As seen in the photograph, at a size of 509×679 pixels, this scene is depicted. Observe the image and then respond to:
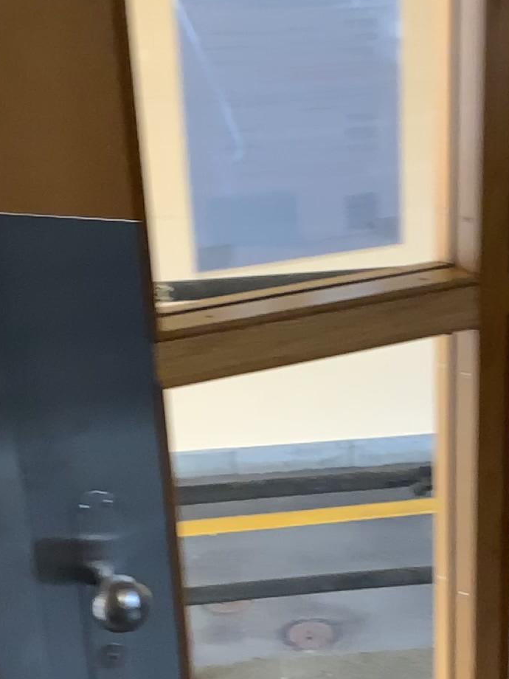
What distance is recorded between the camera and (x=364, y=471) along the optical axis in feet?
8.35

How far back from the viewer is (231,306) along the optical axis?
1055 mm

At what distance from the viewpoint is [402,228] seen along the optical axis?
115 centimetres

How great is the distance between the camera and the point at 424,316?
111 cm

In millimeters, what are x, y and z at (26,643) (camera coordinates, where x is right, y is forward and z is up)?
(-201, 1030, -268)

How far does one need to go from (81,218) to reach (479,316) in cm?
41

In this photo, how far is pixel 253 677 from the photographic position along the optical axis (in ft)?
8.88

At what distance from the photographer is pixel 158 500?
3.41 feet

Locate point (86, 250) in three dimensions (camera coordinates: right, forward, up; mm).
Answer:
(-134, 963, 70)

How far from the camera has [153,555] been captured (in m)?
1.04

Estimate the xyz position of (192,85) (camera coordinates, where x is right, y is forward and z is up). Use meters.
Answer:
(-0.05, 1.02, 0.21)

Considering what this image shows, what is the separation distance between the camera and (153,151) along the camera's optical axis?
101 centimetres

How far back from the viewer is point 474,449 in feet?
3.90
